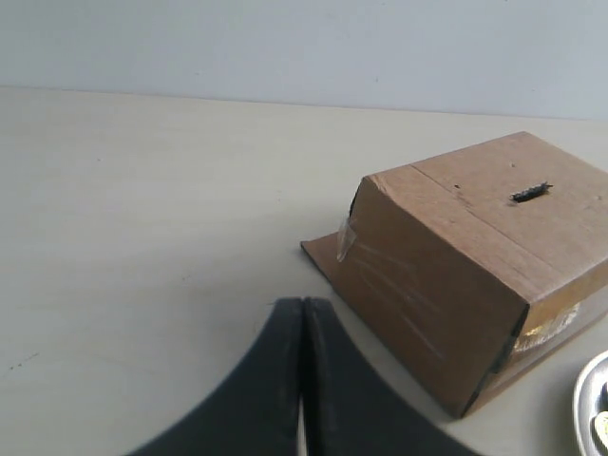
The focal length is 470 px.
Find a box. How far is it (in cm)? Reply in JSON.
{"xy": [471, 280], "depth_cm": 26.5}
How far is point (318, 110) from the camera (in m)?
0.684
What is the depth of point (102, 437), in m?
0.266
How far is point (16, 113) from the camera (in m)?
0.576
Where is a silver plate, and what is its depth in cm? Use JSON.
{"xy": [590, 401], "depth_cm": 31.3}
